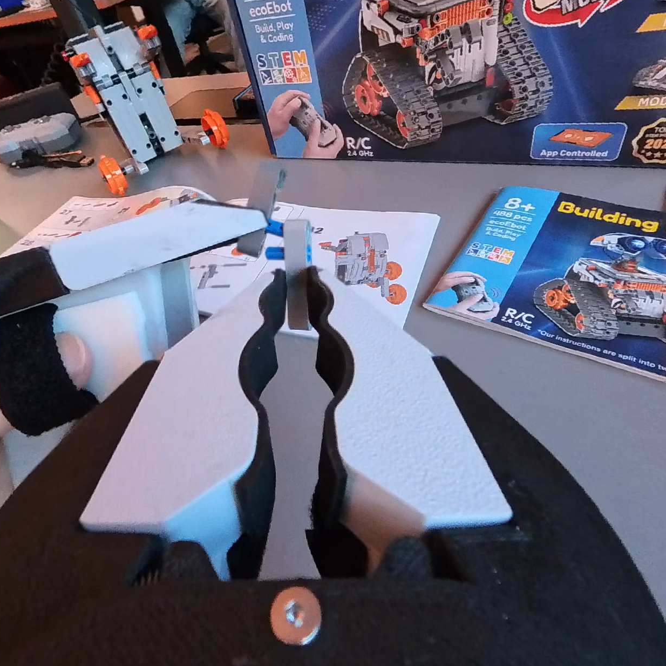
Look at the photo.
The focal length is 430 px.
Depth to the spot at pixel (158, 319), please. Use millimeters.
Roughly 141mm.
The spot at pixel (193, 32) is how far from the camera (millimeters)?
About 2479mm from the camera.
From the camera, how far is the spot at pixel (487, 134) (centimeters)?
Approximately 31.8cm.
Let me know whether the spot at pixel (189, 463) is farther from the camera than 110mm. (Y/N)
N.
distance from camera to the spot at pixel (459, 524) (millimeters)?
I'd say 67mm.
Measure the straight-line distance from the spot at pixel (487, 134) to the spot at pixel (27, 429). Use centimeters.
32.9cm or so.
